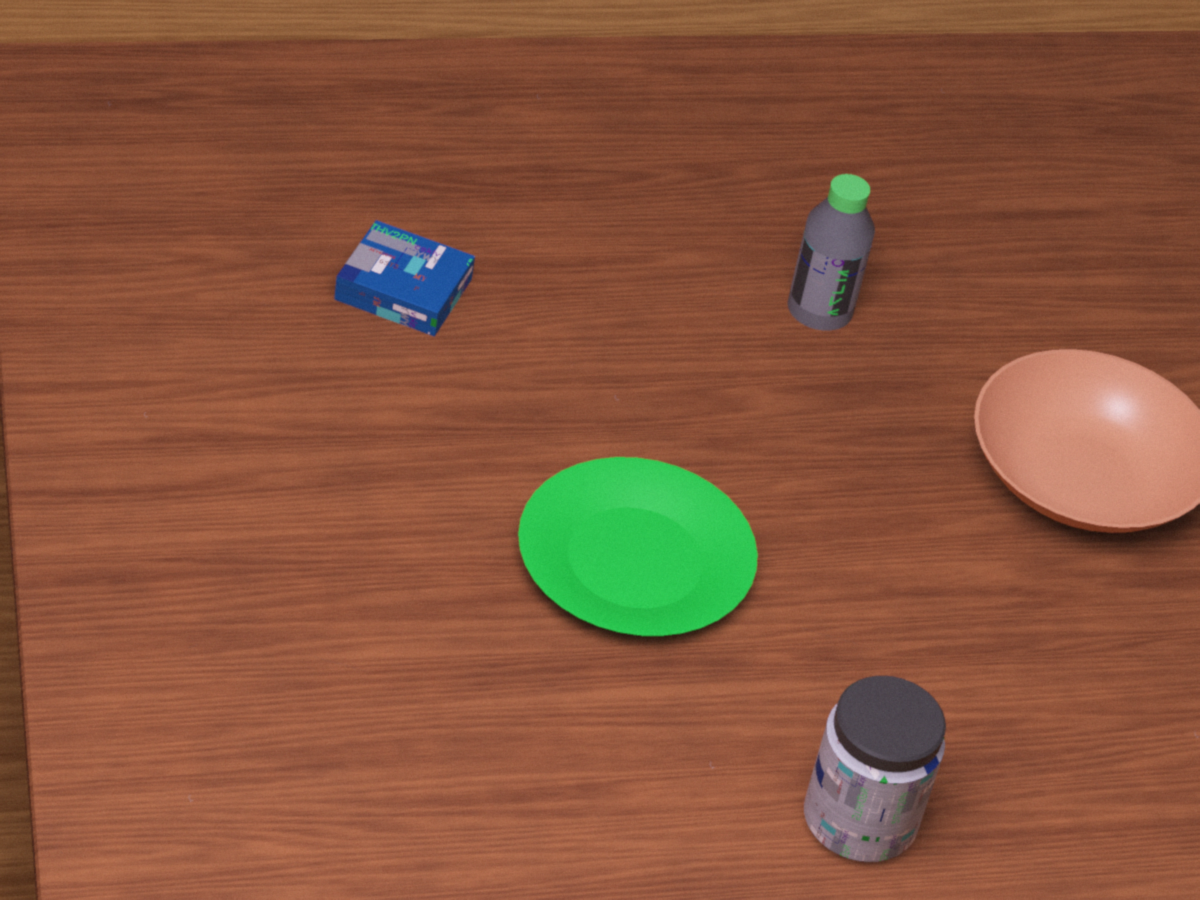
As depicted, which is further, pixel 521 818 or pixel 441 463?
pixel 441 463

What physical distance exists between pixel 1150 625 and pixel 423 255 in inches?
24.16

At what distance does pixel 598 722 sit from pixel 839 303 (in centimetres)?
45.3

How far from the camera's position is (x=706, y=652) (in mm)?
2189

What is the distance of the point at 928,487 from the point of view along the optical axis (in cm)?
233.1

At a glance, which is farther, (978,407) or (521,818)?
(978,407)

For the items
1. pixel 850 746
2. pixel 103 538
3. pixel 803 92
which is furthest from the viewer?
pixel 803 92

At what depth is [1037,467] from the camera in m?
2.356

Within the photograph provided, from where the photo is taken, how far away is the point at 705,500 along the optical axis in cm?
227.1

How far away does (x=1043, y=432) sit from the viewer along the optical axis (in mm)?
2382

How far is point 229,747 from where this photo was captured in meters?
2.075

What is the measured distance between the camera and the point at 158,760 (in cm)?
206.0

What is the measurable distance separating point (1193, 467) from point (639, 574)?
43.9 centimetres

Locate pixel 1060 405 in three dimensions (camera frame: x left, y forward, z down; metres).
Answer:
(-0.351, 2.393, -0.034)

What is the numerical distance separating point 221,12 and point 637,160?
1.170m

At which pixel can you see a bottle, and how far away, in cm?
(833, 256), 238.2 cm

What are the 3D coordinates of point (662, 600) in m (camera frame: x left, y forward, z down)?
(-0.044, 2.212, 0.106)

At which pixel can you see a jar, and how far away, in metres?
[875,768], 2.009 metres

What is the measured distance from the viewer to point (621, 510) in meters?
2.268
